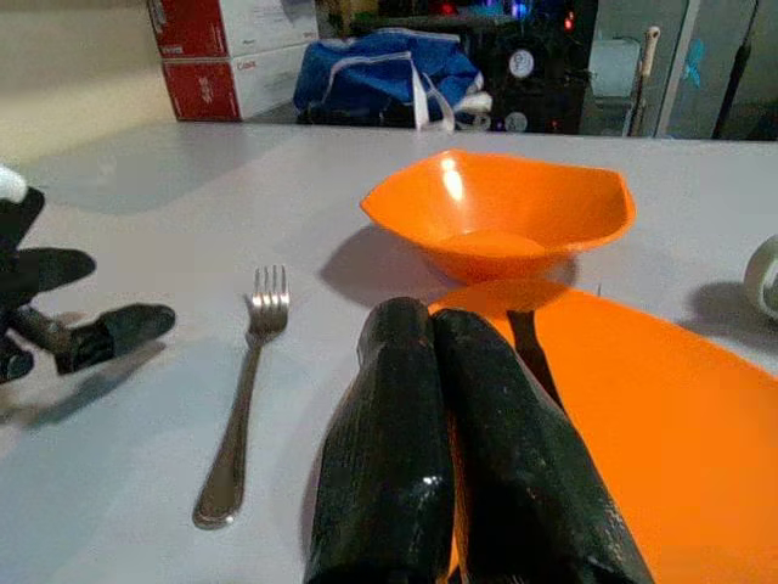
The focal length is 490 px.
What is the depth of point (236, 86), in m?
0.873
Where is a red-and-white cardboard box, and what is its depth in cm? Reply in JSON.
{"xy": [190, 27], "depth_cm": 84.9}
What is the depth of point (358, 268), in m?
0.384
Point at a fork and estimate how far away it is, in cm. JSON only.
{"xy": [216, 507], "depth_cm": 20.7}
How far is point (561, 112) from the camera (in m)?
1.004
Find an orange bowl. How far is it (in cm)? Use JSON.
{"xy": [488, 215], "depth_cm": 41.8}
